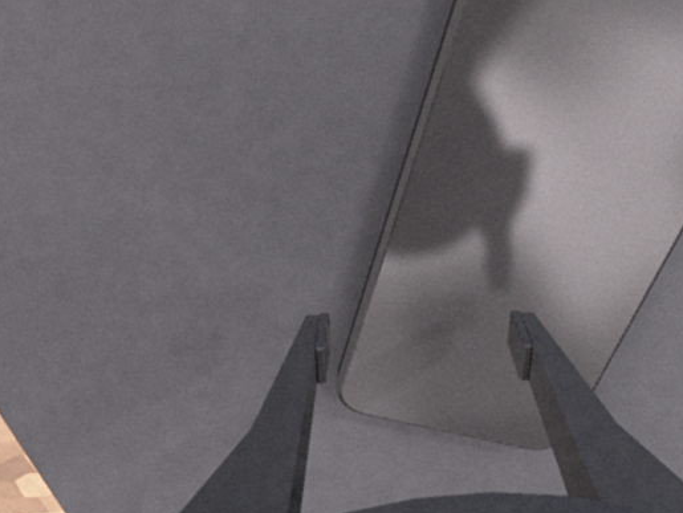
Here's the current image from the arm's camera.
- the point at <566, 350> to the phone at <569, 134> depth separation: 1.1 inches
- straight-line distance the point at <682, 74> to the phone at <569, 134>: 1.1 inches
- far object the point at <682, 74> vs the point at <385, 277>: The point at <385, 277>
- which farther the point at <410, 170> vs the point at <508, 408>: The point at <508, 408>
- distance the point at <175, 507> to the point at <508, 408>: 4.6 inches
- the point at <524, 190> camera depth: 5.6 inches
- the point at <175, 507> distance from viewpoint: 8.3 inches
